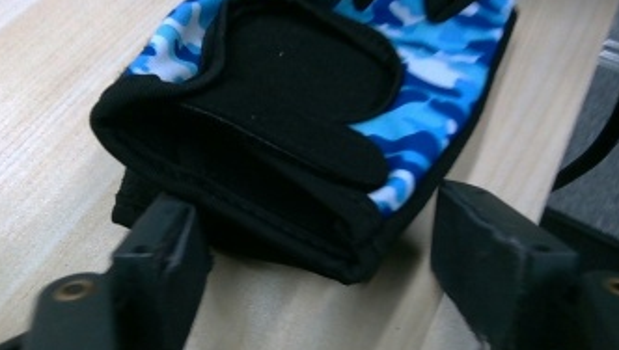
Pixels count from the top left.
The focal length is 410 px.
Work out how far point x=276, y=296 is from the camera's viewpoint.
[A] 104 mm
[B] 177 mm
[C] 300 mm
A

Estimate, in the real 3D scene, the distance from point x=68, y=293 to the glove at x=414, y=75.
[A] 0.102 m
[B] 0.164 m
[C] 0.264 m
A

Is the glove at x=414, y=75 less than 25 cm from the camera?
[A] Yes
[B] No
A

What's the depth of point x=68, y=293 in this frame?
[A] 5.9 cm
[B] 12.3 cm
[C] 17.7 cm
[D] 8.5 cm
A

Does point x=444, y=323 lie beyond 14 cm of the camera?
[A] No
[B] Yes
A

